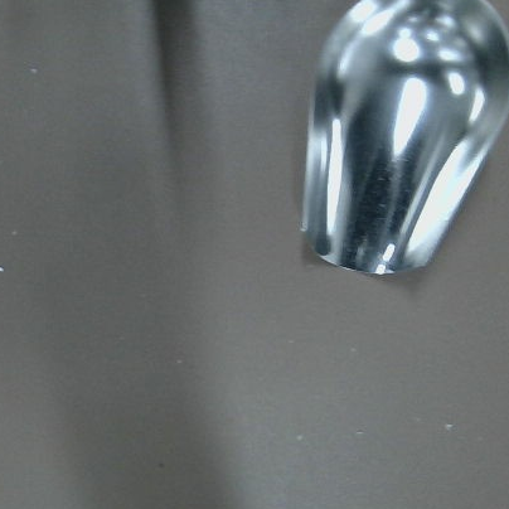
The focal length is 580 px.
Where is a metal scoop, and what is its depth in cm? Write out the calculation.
Position in the image: (416, 77)
Endpoints: (312, 113), (491, 143)
Size in the image = √((491 - 312)² + (143 - 113)²) = 181 px
Physical size ≈ 9.5 cm
Distance from the camera = focal length × physical size / size in the image = 580 × 9.5 / 181 = 30.4 cm
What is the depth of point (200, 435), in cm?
34.4
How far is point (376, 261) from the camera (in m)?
0.32
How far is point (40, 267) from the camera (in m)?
0.35
